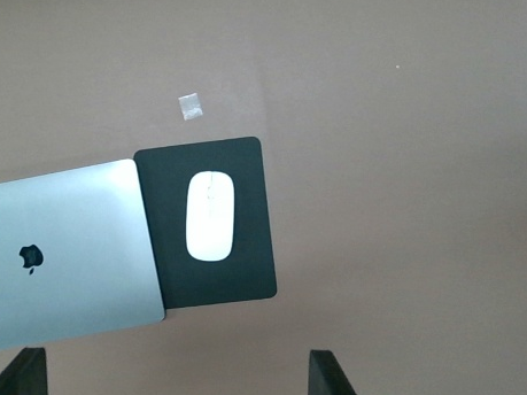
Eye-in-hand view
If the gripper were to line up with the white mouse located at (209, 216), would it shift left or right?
Confirmed: right.

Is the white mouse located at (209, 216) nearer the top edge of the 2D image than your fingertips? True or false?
True.

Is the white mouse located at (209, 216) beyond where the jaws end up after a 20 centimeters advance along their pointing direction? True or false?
True.

